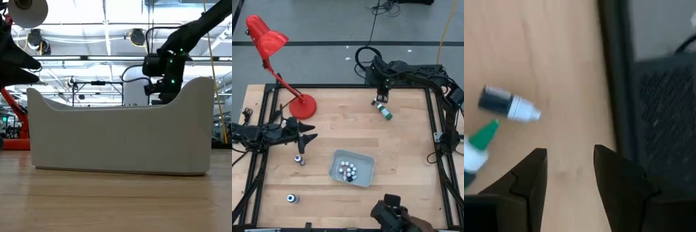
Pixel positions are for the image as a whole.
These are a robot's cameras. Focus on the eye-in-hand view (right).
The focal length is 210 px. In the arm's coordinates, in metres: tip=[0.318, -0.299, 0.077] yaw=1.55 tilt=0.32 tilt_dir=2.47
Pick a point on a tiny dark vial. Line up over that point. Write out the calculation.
Tiny dark vial: pixel (506, 102)
Going straight down, the gripper lands at: (547, 131)
Offset right in the image: about -0.034 m
Offset up in the image: about 0.025 m
Image right, in the arm's axes = (cos(yaw), sin(yaw)) = (cos(1.55), sin(1.55)) = (0.021, 1.000)
Image up, in the arm's axes = (-sin(yaw), cos(yaw)) = (-1.000, 0.021)
Move = offset right * image right + offset up * image up = -0.034 * (0.021, 1.000) + 0.025 * (-1.000, 0.021) = (-0.026, -0.033) m
Goal = tip + move = (0.318, -0.299) + (-0.026, -0.033) = (0.292, -0.332) m
Distance to move = sqrt((-0.026)^2 + (-0.033)^2) = 0.042 m
Lined up to begin with (within 0.02 m)? 0.042 >= 0.02, so no
